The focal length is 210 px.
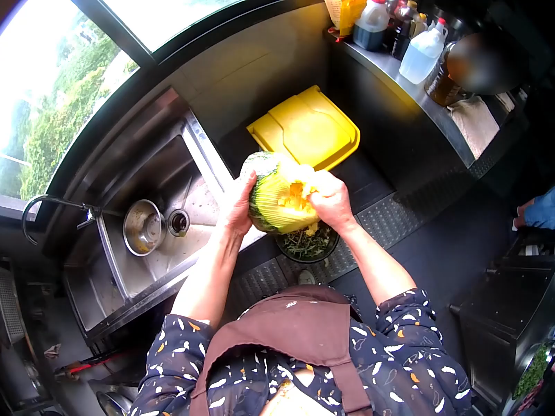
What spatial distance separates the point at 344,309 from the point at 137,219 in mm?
954

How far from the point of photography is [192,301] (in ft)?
0.99

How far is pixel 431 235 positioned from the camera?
120.7 cm

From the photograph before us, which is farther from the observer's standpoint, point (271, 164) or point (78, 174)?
point (78, 174)

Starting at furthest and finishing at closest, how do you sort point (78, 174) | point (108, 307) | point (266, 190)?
point (108, 307) > point (78, 174) > point (266, 190)

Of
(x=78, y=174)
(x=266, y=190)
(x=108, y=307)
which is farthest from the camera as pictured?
(x=108, y=307)

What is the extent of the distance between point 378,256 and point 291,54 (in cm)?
89.6

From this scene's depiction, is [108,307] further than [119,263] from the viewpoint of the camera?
Yes

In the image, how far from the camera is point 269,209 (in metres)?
0.37

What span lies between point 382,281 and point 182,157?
859 mm

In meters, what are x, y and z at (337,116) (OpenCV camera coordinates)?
(0.265, -0.407, 0.858)

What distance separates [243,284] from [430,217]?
1373 millimetres

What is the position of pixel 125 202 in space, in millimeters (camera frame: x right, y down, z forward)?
(-661, -32, 759)

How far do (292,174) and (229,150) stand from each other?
88.1cm

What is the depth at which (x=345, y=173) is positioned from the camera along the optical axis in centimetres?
136.7

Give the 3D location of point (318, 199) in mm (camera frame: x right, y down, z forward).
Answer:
(72, -15, 367)

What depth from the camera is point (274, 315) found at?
268 millimetres

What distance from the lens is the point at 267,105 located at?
1.05 metres

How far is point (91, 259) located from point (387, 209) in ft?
6.41

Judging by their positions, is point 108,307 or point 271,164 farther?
point 108,307

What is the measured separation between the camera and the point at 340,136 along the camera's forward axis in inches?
32.63

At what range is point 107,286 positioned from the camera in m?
0.87

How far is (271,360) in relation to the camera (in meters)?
0.20
